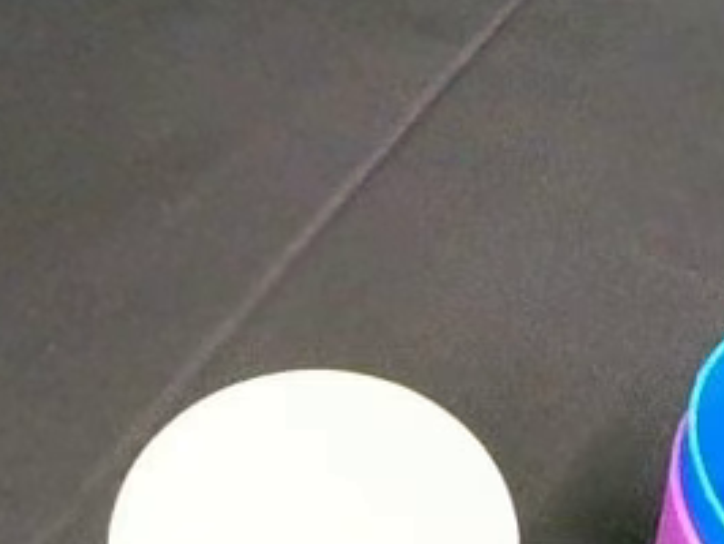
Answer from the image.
Operator: Estimate the distance from the camera to the worktop at <53, 140>. (in meters) Tell me briefly.
Robot: Looks like 0.360 m.
Operator: Estimate the distance from the camera to point <268, 107>. (in meters) Tell me briefly.
Robot: Looks like 0.371 m.
Operator: Estimate the distance from the camera to point <709, 384>. (in meters) Tell me briefly.
Robot: Looks like 0.179 m.
